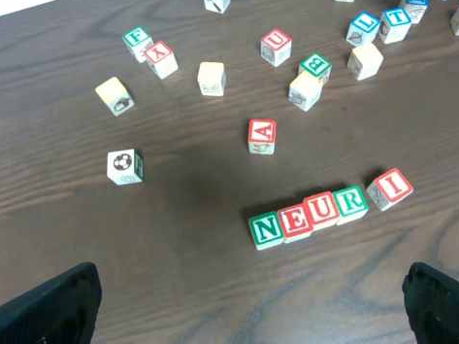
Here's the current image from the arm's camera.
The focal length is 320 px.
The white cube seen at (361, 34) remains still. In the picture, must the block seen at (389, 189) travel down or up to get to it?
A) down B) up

B

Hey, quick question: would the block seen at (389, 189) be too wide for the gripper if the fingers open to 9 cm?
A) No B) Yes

A

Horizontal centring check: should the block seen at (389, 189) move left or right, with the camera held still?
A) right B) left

B

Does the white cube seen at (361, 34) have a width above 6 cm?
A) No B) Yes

A

